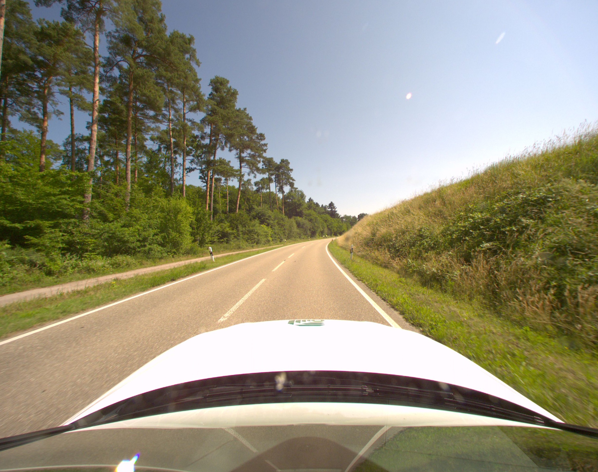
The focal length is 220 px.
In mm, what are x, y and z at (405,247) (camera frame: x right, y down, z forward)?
(4748, 611, 10416)

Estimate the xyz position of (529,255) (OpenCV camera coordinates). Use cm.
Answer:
(452, 42, 446)

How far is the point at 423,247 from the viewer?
886cm

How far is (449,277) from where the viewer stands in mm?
5849

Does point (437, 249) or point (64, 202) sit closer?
point (437, 249)

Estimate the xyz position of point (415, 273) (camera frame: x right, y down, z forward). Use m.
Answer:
(3.90, 1.33, 7.79)

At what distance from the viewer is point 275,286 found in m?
6.78

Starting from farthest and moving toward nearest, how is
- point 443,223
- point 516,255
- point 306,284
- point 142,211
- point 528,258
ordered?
point 142,211
point 443,223
point 306,284
point 516,255
point 528,258

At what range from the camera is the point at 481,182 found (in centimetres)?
1117

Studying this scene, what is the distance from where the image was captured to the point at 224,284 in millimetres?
7085

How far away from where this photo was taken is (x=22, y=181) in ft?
41.0

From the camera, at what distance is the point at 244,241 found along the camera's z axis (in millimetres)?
41650

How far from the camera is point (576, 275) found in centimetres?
366

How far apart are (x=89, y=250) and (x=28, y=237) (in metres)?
3.26

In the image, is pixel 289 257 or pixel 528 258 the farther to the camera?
pixel 289 257

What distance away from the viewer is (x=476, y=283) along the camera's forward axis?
17.4 ft

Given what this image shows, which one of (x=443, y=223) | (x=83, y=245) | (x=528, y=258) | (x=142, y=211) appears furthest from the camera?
(x=142, y=211)

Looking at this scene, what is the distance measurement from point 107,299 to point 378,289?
22.3ft

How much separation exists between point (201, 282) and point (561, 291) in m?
8.77

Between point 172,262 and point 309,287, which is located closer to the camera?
point 309,287

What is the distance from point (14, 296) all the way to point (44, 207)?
6.78 meters

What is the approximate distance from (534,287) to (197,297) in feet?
23.9

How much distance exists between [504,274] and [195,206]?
31.9 m
